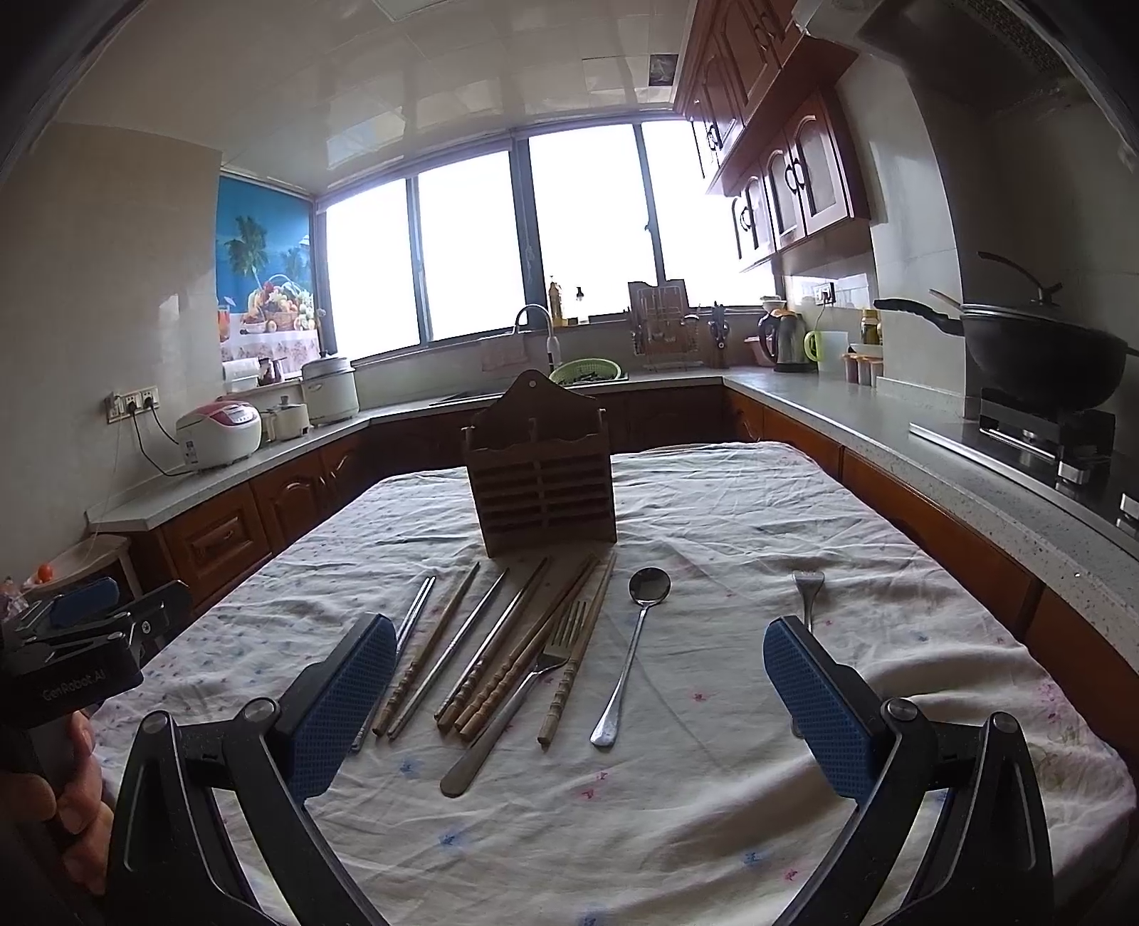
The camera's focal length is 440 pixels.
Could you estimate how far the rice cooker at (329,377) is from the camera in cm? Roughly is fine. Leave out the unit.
169
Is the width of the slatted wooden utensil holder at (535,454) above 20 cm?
no
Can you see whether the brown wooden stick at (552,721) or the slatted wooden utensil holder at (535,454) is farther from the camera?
slatted wooden utensil holder
